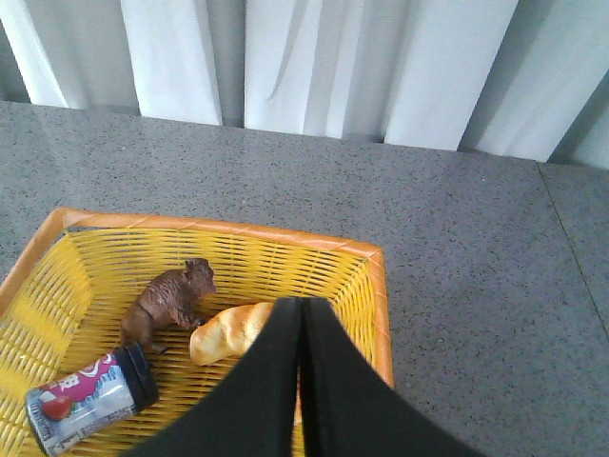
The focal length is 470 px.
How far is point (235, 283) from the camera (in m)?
0.429
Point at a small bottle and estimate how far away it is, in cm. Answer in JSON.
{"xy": [68, 408], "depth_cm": 31.4}
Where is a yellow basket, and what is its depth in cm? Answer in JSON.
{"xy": [88, 262], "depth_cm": 40.8}
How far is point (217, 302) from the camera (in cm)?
42.4
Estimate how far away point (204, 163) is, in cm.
55.1
